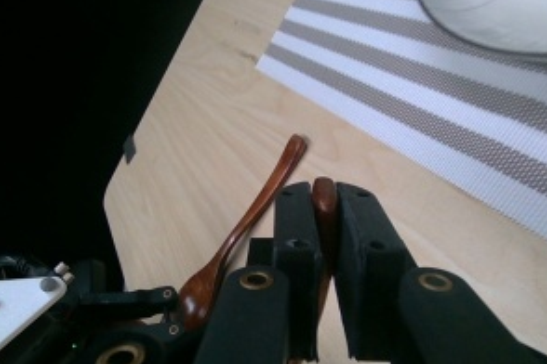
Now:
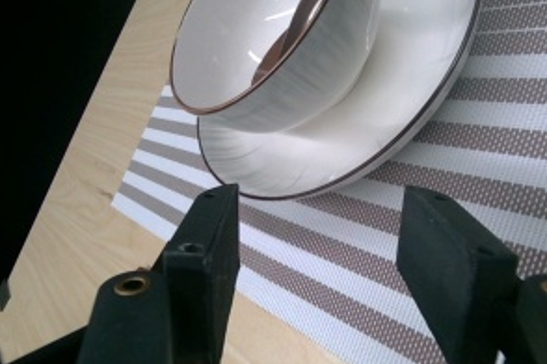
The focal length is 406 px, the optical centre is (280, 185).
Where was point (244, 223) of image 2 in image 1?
[449, 96]
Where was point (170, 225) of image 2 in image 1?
[332, 92]
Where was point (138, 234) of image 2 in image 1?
[289, 100]
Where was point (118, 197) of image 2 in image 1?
[264, 60]
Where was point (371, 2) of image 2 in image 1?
out of view
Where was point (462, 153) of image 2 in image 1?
out of view
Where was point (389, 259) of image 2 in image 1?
out of view
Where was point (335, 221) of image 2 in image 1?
out of view
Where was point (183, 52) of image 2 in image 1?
out of view
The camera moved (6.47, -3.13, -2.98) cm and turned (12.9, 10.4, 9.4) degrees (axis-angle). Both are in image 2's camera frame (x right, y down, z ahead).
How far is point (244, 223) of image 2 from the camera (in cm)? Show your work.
In image 1: (449, 96)
Lens distortion: small
With the camera's turn undone = (449, 96) rotated by (-12.9, -10.4, -9.4) degrees = (356, 172)
Shift in x = 356 − 244 = 112 px
Pixels from centre = 356 − 280 = 76 px
Depth = (focal length × move right − pixels from centre × move ahead) / shift = (406 × 6.47 − 76 × (-2.98)) / 112 = (2626.82 − (-226.48)) / 112 = 2853.3 / 112 = 25.5 cm
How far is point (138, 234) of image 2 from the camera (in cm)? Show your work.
In image 1: (289, 100)
Lens distortion: small
With the camera's turn undone = (289, 100) rotated by (-12.9, -10.4, -9.4) degrees = (209, 198)
Shift in x = 209 − 138 = 71 px
Pixels from centre = 209 − 280 = -71 px
Depth = (focal length × move right − pixels from centre × move ahead) / shift = (406 × 6.47 − (-71) × (-2.98)) / 71 = (2626.82 − 211.58) / 71 = 2415.24 / 71 = 34.0 cm
